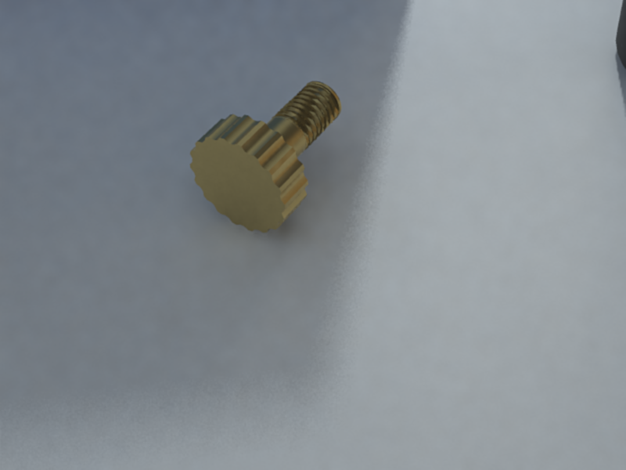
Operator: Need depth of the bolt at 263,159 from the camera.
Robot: approximately 390mm
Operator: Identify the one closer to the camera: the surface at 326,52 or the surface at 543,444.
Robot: the surface at 543,444
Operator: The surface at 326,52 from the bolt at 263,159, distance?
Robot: approximately 105mm
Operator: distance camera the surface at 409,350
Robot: approximately 380mm
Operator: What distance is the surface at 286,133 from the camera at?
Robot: approximately 411mm
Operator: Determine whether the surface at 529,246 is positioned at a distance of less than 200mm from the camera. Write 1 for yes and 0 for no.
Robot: 0
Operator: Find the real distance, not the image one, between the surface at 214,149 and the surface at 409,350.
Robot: approximately 89mm
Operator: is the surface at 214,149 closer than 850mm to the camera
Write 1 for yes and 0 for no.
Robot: 1
